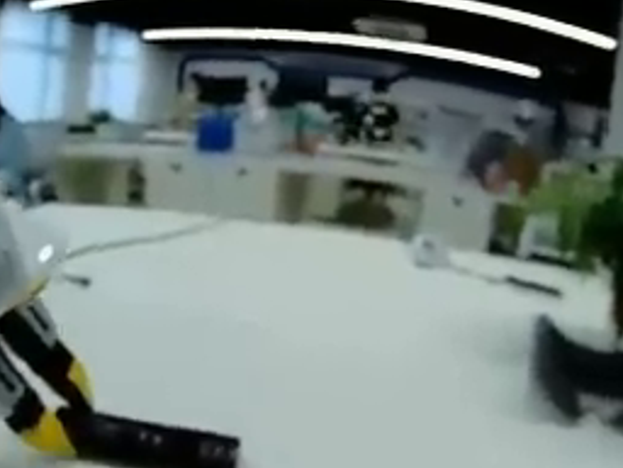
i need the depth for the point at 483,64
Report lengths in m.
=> about 4.10 m
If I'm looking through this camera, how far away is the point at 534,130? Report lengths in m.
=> about 3.96 m
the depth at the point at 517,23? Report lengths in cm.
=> about 390 cm
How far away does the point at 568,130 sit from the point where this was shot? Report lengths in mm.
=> about 3756 mm
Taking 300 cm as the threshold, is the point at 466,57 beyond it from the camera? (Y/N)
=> Y
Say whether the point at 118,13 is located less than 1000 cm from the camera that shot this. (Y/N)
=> Y
